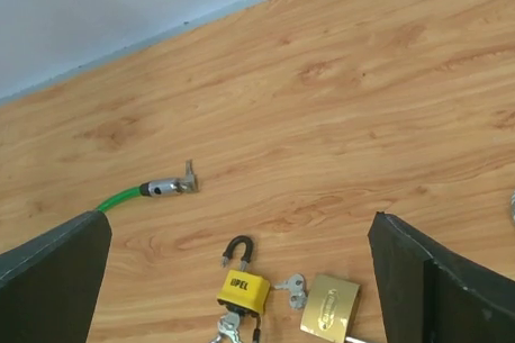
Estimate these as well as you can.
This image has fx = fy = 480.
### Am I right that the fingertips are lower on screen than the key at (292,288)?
no

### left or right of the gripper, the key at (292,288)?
right

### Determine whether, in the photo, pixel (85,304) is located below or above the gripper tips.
below

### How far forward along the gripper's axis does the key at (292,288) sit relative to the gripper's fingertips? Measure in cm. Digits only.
13.4

